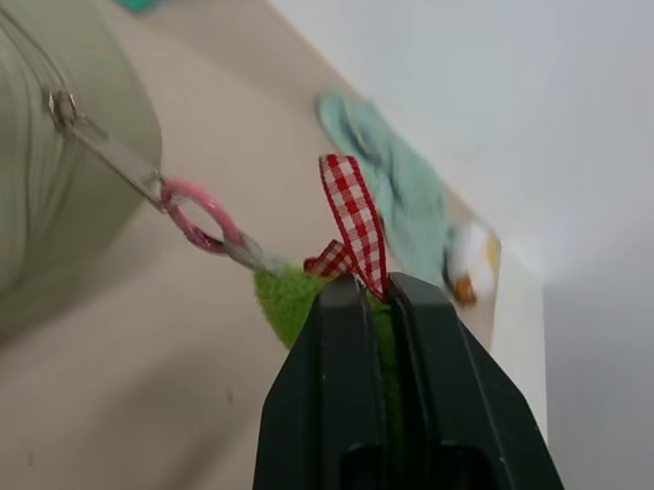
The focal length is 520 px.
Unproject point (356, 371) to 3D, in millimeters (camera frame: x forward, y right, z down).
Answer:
(66, 4, 16)

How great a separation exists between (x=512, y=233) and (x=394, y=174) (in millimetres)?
256

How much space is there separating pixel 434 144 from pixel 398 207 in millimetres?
189

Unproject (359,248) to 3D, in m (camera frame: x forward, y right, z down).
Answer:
(0.092, 0.006, 0.001)

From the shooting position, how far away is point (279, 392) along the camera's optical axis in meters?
0.068

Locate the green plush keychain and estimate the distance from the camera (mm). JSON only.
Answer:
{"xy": [289, 295], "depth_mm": 103}

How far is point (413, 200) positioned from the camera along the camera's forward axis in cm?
53.5

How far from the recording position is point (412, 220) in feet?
1.731

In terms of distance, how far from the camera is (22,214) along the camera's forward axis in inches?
5.48

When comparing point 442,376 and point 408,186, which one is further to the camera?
point 408,186

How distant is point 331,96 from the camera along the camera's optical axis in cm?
57.6

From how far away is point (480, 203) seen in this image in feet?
2.294

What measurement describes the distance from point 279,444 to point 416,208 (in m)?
0.487

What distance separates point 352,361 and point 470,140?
2.102 feet

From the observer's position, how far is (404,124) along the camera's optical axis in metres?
0.672

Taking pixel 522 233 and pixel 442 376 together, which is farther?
pixel 522 233

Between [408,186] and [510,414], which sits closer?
[510,414]

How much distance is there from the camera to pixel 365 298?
3.22 inches

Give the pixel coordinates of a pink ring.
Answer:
(191,212)
